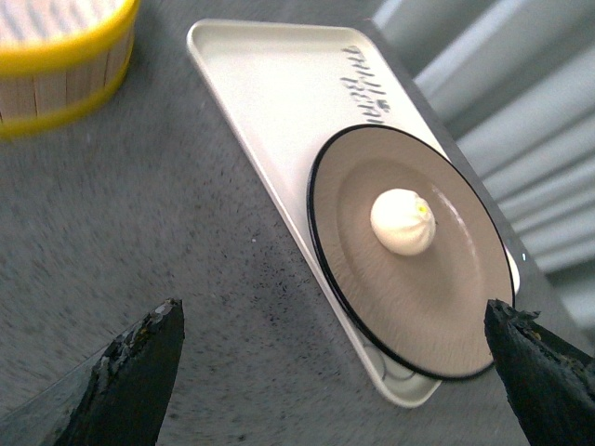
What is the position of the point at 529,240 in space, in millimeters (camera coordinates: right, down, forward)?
(311, 17, 493)

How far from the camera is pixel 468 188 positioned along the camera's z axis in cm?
38.6

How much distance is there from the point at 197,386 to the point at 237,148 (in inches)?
7.76

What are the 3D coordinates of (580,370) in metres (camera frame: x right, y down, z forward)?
(0.055, 0.028, 0.071)

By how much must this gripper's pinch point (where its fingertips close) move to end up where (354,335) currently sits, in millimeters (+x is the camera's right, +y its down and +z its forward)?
(35, 60, 181)

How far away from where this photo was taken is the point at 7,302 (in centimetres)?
20.1

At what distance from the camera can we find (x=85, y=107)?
26.1 centimetres

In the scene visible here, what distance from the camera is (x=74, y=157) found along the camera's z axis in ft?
0.841

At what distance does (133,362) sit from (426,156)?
0.364 m

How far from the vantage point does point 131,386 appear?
75mm

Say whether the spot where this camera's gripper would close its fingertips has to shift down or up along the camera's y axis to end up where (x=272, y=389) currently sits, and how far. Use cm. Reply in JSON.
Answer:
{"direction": "down", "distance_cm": 8.5}

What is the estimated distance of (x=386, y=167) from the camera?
0.357 meters

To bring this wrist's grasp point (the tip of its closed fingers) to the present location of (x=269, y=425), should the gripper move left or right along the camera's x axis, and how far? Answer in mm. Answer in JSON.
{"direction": "left", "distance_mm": 26}

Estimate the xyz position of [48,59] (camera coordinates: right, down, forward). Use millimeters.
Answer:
(-139, -94, 204)

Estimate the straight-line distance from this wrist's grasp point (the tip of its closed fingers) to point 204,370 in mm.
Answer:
161

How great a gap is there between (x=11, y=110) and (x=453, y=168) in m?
0.375

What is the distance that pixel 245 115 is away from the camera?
35.0cm

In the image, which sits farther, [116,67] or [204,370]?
[116,67]

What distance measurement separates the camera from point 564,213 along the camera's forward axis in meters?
0.448

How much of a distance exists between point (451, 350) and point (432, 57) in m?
0.389

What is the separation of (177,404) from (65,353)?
0.223ft

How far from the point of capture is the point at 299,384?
25.4cm

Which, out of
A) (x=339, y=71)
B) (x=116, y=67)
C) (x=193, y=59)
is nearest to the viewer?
(x=116, y=67)

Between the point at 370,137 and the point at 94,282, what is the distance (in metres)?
0.260

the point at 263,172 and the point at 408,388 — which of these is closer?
the point at 408,388

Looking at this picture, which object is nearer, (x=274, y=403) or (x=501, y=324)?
(x=501, y=324)

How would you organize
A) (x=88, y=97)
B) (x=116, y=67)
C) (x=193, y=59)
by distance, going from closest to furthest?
(x=88, y=97) < (x=116, y=67) < (x=193, y=59)
